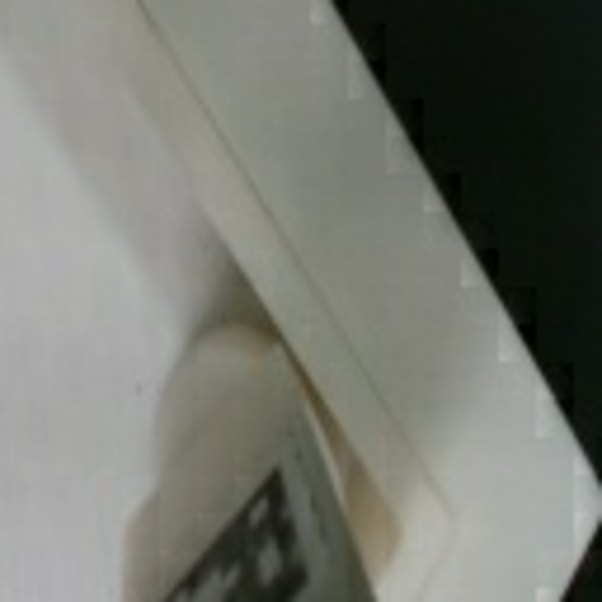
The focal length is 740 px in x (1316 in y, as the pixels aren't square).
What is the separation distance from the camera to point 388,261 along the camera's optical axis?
0.12 meters

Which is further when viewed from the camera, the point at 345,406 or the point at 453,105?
the point at 453,105

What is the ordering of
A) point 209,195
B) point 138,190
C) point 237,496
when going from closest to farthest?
1. point 237,496
2. point 209,195
3. point 138,190

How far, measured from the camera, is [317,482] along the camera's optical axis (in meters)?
0.09

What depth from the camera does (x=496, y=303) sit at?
127 millimetres

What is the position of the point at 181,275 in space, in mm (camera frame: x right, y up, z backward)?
(-23, 3, -142)

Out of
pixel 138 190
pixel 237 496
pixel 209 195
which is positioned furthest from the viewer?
pixel 138 190

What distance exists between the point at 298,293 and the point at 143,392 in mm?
39

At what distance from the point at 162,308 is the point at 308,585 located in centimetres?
6.9

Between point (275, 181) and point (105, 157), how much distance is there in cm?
3.8

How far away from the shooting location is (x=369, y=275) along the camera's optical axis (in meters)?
0.12

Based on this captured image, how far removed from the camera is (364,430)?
0.409 feet

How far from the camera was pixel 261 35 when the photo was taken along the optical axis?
0.12 metres

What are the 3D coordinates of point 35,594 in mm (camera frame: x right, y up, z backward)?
(-53, -33, -144)

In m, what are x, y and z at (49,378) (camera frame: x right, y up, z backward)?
(-0.048, -0.008, -0.140)

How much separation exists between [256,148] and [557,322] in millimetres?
76

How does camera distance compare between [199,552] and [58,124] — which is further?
[58,124]

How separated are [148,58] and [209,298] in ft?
0.12

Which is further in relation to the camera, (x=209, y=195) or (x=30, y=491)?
(x=30, y=491)

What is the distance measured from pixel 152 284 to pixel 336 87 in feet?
0.15

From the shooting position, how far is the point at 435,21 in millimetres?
148

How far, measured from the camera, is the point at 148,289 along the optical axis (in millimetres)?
141

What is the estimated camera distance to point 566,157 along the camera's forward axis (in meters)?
0.16
